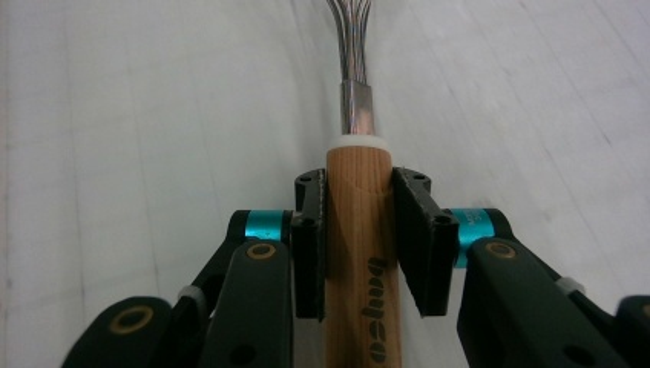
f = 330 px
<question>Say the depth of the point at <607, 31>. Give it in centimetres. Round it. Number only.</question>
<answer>14</answer>
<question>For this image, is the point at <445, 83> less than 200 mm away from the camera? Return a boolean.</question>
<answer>true</answer>
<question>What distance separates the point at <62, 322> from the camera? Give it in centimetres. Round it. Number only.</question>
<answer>10</answer>
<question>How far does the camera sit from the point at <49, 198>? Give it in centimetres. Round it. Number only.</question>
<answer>12</answer>
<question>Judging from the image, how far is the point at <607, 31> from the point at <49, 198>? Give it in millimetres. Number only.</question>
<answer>227</answer>
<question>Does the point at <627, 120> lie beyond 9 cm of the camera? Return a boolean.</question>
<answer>true</answer>
